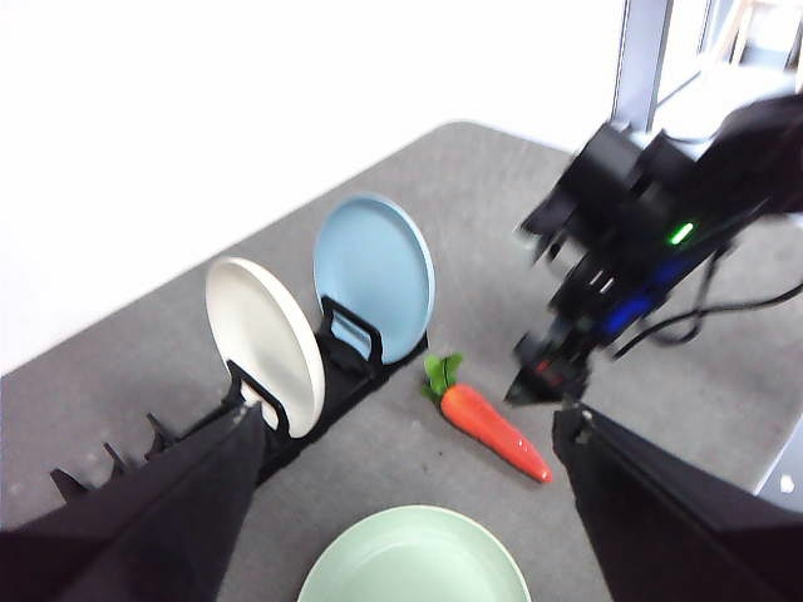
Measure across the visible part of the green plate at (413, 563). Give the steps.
True size ≈ 17.1 cm
Edges: (321, 553), (508, 553)
Apparent size = 508 - 321 = 187 px
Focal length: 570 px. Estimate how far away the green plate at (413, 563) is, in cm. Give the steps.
Distance from the camera = focal length * true size / apparent size = 570 * 17.1 / 187 = 52.1 cm
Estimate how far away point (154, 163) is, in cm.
80.0
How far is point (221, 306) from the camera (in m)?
0.641
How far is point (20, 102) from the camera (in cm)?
65.6
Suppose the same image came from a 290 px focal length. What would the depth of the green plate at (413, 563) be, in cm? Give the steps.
Distance from the camera = focal length * true size / apparent size = 290 * 17.1 / 187 = 26.5 cm
